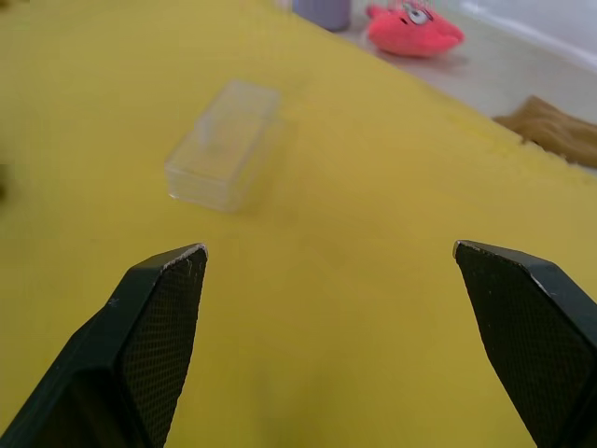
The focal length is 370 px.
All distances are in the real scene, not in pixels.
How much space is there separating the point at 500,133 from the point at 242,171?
0.206 metres

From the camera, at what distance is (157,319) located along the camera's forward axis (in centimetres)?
6.7

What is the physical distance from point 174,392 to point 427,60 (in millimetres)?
432

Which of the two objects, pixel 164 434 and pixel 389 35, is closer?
pixel 164 434

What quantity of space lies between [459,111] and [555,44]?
0.316 metres

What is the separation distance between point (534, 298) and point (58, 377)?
81 mm

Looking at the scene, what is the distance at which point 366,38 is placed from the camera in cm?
41.3

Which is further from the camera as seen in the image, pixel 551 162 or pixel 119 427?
pixel 551 162

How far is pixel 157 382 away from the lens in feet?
0.219

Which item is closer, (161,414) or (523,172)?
(161,414)

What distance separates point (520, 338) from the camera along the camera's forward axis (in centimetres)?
7.3

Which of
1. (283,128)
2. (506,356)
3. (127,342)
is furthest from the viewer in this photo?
(283,128)

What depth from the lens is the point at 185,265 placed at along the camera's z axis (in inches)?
3.32

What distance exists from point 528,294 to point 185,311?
0.232 feet

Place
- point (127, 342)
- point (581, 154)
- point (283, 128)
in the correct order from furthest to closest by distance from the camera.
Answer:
1. point (581, 154)
2. point (283, 128)
3. point (127, 342)

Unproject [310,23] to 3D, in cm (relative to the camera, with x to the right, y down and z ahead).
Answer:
(1.1, -19.9, 36.4)

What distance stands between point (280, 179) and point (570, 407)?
0.558 feet

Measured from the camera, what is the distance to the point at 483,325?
8.9 centimetres

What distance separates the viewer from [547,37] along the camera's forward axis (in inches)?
19.04

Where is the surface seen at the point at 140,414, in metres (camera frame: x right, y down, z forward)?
(-0.026, 0.031, 0.061)

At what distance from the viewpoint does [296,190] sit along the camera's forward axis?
0.208m

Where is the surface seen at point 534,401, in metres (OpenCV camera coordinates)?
(0.044, 0.033, 0.070)

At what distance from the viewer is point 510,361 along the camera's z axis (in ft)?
0.253
